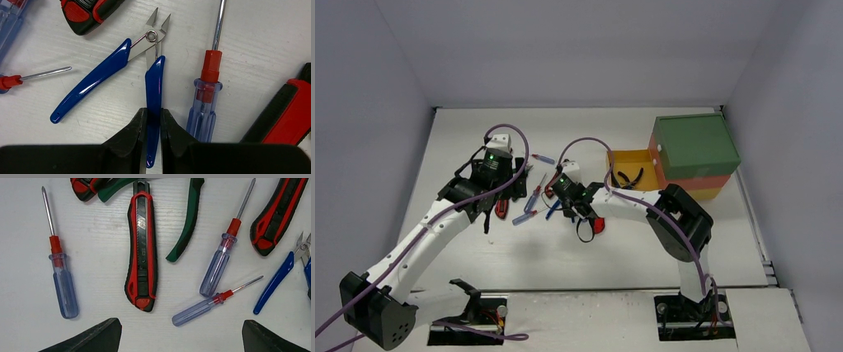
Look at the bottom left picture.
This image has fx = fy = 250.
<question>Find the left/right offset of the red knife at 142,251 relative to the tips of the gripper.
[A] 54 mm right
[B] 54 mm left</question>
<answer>B</answer>
